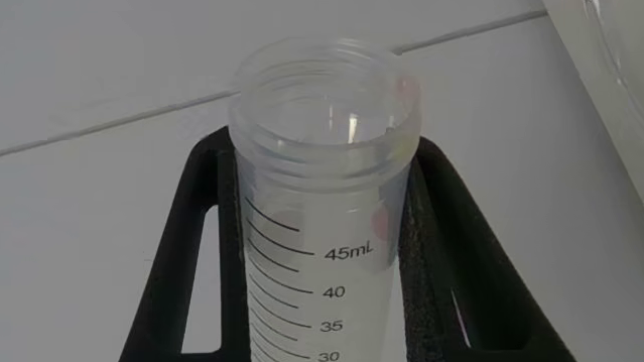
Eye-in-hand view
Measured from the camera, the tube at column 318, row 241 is 11.5 centimeters away.
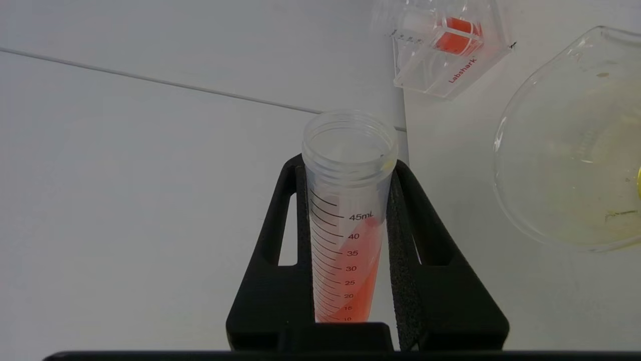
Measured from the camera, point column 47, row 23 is 38.6 centimeters away.
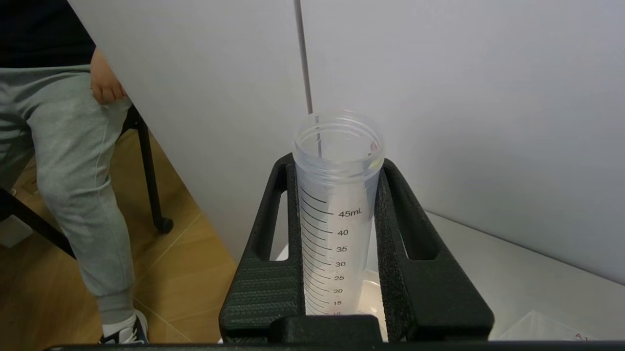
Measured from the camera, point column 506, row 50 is 20.6 centimeters away.
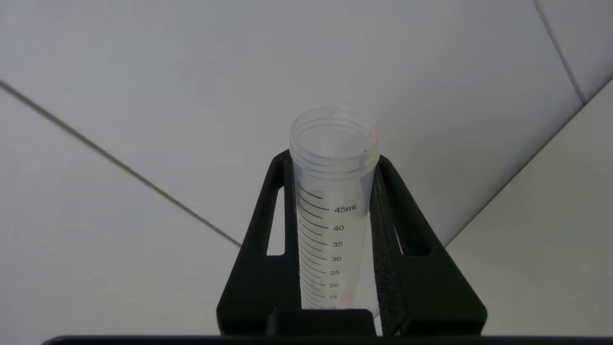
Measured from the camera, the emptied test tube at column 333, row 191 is 11.2 centimeters away.
